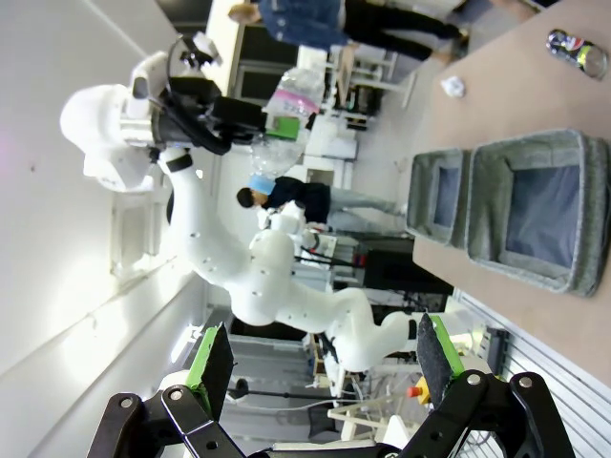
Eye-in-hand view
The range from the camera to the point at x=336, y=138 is 620.7 centimeters.
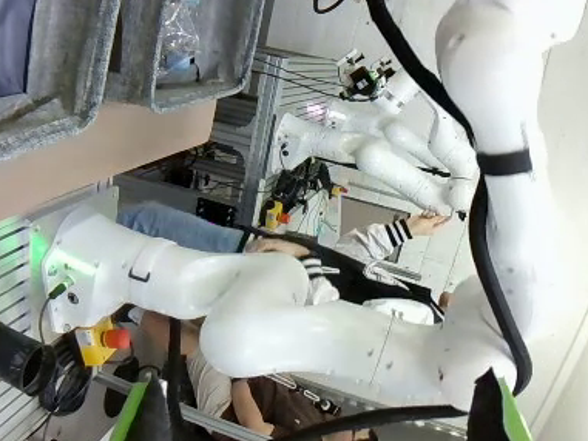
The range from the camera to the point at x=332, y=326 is 71.0 centimeters.
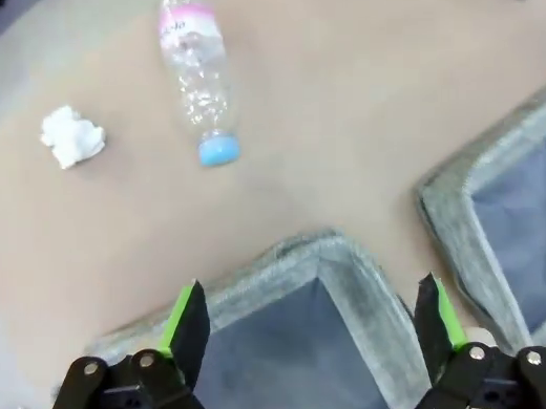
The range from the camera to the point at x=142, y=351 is 10.5 centimeters.
